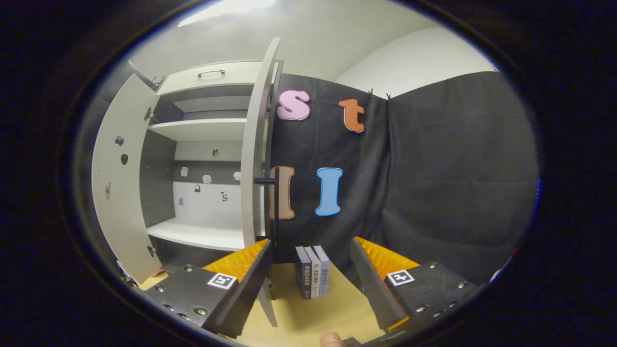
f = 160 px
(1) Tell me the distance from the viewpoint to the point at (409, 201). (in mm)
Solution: 664
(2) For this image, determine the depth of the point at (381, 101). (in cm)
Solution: 89.9
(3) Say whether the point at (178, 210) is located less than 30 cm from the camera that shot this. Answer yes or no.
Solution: no
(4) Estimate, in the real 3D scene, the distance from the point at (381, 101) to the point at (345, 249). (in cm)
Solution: 115.5
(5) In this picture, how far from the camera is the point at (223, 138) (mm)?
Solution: 568
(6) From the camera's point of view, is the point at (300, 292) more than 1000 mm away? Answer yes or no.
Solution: no
